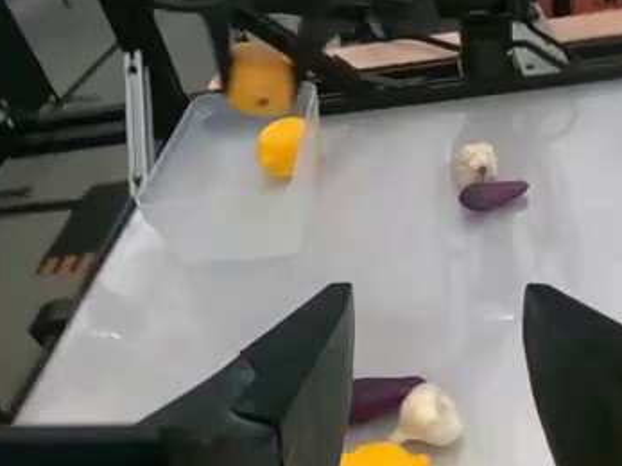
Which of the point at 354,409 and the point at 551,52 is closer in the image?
the point at 354,409

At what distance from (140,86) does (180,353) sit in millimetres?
315

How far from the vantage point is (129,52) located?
0.627 m

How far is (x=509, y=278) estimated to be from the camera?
1.334 feet

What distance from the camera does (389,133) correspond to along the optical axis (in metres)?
0.593

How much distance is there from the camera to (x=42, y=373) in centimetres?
44.9

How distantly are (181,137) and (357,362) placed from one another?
0.911ft

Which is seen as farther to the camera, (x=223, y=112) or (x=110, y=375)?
(x=223, y=112)

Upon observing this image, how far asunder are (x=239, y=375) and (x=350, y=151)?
0.523 metres

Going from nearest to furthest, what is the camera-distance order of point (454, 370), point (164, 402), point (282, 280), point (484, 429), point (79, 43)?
point (484, 429), point (454, 370), point (164, 402), point (282, 280), point (79, 43)

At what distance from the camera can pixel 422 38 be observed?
722 mm

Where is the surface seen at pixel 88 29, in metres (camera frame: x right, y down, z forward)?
(-1.334, -1.238, 3.649)

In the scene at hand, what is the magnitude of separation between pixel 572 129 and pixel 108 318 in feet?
1.440

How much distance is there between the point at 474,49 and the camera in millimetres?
590

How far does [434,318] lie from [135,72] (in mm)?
427

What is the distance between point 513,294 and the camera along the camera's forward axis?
394 mm

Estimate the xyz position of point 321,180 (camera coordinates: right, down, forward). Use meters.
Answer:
(0.012, -0.051, 0.556)

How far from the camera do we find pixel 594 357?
0.074 meters

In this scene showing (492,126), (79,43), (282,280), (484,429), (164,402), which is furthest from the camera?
(79,43)

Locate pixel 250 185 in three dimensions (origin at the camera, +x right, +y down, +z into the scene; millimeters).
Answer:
(-56, -46, 562)

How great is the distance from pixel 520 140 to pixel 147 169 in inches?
14.59

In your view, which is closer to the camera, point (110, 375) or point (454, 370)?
point (454, 370)

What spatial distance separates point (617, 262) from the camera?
0.390 metres
